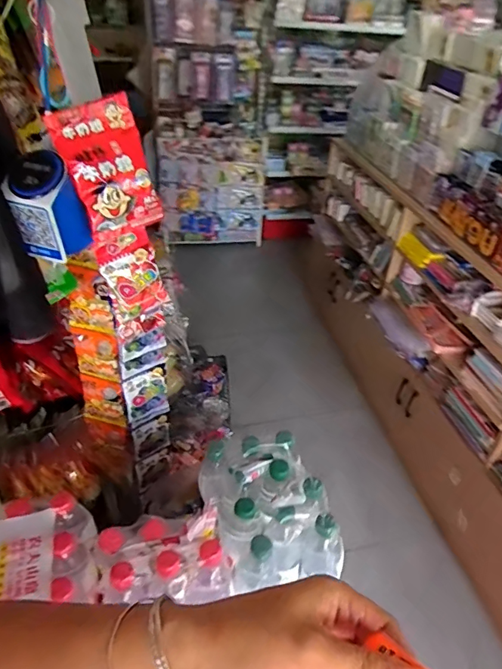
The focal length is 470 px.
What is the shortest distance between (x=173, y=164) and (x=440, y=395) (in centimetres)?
188.5

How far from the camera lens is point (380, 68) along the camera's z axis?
188.1 cm

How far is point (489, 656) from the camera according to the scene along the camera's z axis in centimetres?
126.9

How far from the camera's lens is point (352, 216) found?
6.878 ft

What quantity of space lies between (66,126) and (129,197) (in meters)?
0.11

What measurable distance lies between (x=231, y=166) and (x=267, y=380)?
137.8 cm

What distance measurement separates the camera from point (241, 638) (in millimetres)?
257

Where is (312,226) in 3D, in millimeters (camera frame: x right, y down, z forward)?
(312, -543, 2361)

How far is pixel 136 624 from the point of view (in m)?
0.29

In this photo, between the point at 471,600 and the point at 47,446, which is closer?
the point at 47,446

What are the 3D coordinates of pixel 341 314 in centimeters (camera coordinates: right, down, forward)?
(42.3, -9.3, 217.4)

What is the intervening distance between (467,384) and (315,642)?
51.20 inches

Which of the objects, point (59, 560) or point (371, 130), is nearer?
point (59, 560)

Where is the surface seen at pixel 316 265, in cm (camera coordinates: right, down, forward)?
(33.6, -35.4, 238.2)

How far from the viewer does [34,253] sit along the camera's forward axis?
63.5 cm

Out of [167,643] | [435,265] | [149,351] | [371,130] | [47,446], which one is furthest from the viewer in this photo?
[371,130]

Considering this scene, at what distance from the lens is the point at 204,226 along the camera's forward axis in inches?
113.44

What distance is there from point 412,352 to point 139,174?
127.3cm

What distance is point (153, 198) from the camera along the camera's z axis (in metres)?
0.66

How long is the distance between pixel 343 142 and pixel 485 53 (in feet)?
2.35

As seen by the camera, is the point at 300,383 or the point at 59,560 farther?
the point at 300,383

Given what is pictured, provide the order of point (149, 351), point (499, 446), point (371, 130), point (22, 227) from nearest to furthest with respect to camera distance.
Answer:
point (22, 227) → point (149, 351) → point (499, 446) → point (371, 130)

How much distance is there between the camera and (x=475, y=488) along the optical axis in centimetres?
142.1
